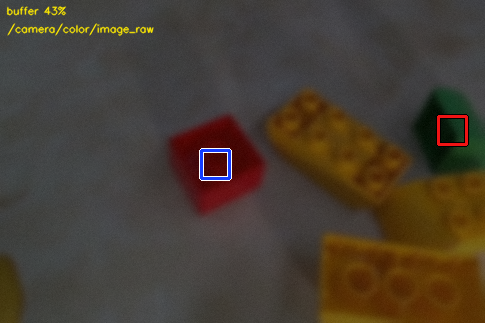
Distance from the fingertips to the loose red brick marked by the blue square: five inches.
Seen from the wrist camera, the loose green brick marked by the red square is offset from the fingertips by three inches right.
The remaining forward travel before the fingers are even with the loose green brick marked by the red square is five inches.
